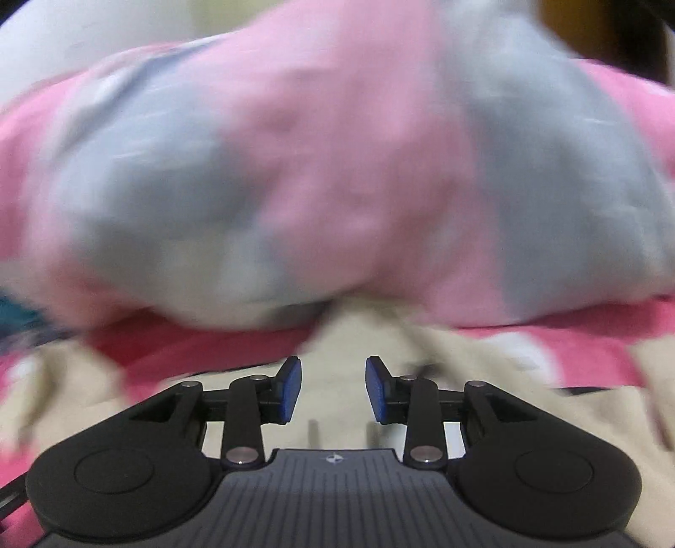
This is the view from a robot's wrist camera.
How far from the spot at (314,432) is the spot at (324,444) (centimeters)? ~1.1 centimeters
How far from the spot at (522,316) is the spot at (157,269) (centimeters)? ~29.7 centimeters
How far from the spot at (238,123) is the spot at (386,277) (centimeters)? ~15.8 centimeters
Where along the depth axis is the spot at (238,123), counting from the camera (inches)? ~6.0 inches
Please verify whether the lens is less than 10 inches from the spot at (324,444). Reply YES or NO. YES
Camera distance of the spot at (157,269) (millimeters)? ~188 millimeters
